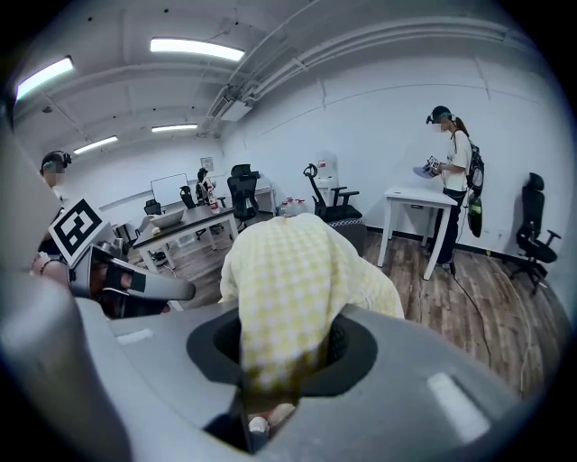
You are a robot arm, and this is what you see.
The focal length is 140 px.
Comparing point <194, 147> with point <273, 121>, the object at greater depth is point <194, 147>.
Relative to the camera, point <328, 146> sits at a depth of 2.0 metres.
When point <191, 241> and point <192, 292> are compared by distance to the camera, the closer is point <192, 292>.
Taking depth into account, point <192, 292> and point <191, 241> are 3.0 metres apart.
